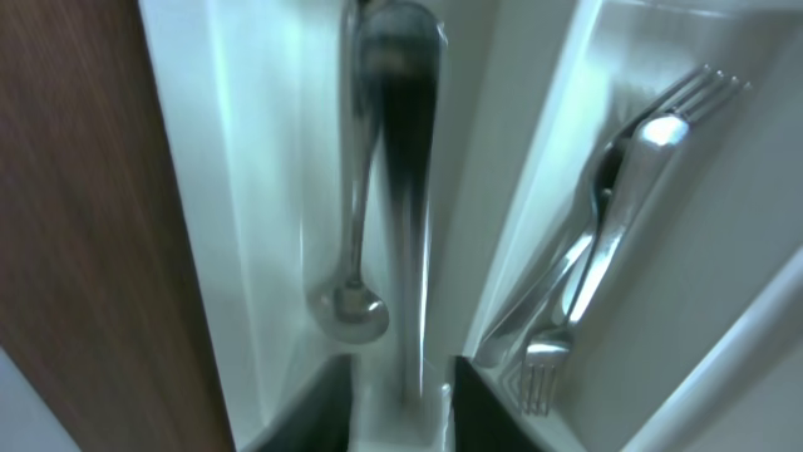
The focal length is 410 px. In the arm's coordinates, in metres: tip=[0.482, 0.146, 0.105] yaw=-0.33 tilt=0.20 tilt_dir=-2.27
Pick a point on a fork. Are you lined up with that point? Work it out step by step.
Fork: pixel (704, 92)
Where the gripper would land: (415, 169)
Gap right in the image ≈ 0.108 m
Gap up in the image ≈ 0.037 m
Image right, in the arm's axes = (cos(yaw), sin(yaw)) = (cos(-0.33), sin(-0.33)) = (0.946, -0.324)
Image up, in the arm's axes = (-sin(yaw), cos(yaw)) = (0.324, 0.946)
Move = gap right · image right + gap up · image up = 0.108 · (0.946, -0.324) + 0.037 · (0.324, 0.946) = (0.114, 0.000) m
Target = tip + move = (0.482, 0.146) + (0.114, 0.000) = (0.596, 0.146) m
Distance to move = √(0.114² + 0.000²) = 0.114 m
Lined up (within 0.02 m)? 0.114 ≥ 0.02, so no
